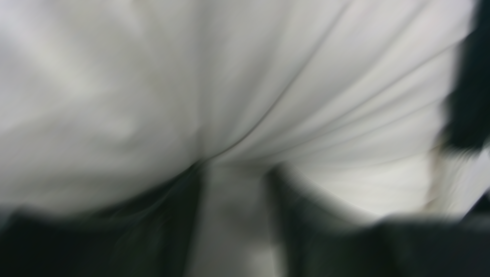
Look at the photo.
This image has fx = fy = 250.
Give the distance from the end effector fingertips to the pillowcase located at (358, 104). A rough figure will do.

8 cm

